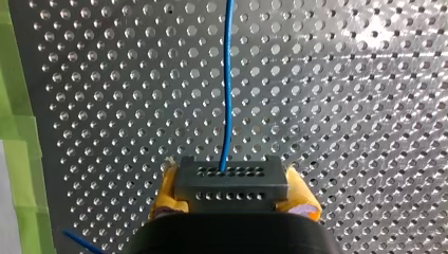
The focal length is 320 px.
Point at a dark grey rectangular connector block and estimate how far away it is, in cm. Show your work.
Position in the image: (243, 189)
Opposite edges: (174, 185), (286, 183)
Size in pixels = √((286 − 174)² + (185 − 183)²) = 112 px
True size ≈ 4.2 cm
Distance from the camera = focal length × true size ÷ size in pixels = 320 × 4.2 ÷ 112 = 12.0 cm
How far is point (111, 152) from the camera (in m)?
0.344
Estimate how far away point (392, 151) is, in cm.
32.9
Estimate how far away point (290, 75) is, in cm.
31.1
